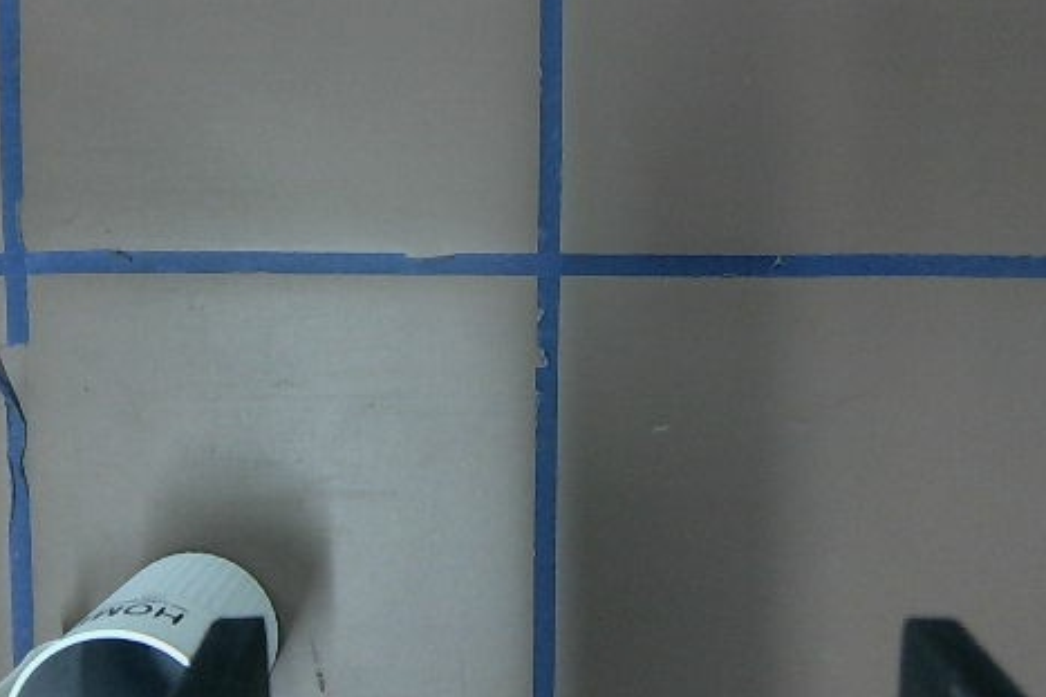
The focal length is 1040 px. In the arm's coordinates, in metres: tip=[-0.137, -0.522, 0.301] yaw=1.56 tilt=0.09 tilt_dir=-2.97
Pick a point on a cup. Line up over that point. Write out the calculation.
Cup: pixel (90, 689)
Going straight down, the gripper lands at: (542, 385)
Gap right in the image ≈ -0.190 m
Gap up in the image ≈ -0.116 m
Image right, in the arm's axes = (cos(yaw), sin(yaw)) = (cos(1.56), sin(1.56)) = (0.011, 1.000)
Image up, in the arm's axes = (-sin(yaw), cos(yaw)) = (-1.000, 0.011)
Move = gap right × image right + gap up × image up = -0.190 × (0.011, 1.000) + (-0.116) × (-1.000, 0.011) = (0.114, -0.191) m
Goal = tip + move = (-0.137, -0.522) + (0.114, -0.191) = (-0.023, -0.713) m
Distance to move = √(0.114² + (-0.191)²) = 0.222 m
Lined up already (within 0.02 m)? 0.222 ≥ 0.02, so no
